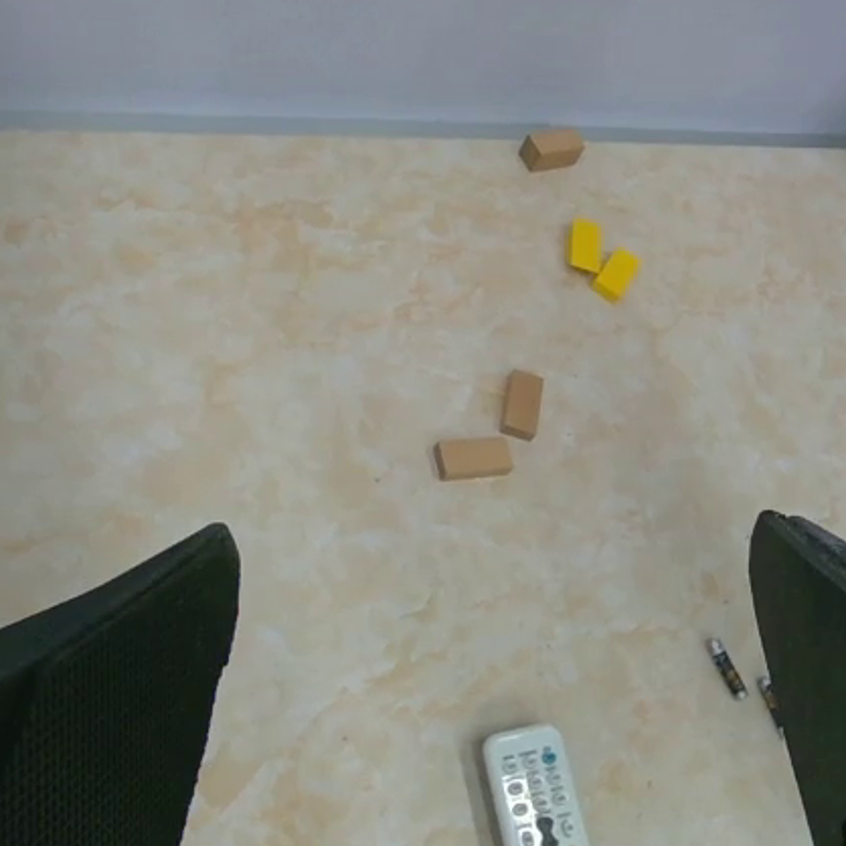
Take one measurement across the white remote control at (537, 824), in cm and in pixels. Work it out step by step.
True size ≈ 4.7 cm
Opposite edges: (503, 832), (582, 814)
Size in pixels = √((582 - 503)² + (832 - 814)²) = 81 px
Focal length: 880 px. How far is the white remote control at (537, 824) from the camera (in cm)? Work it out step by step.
Depth = focal length × true size / size in pixels = 880 × 4.7 / 81 = 51.1 cm
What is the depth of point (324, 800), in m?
0.477
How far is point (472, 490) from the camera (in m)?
0.601
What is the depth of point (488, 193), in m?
0.743
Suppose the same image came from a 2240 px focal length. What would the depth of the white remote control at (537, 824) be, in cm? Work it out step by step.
Depth = focal length × true size / size in pixels = 2240 × 4.7 / 81 = 130.0 cm
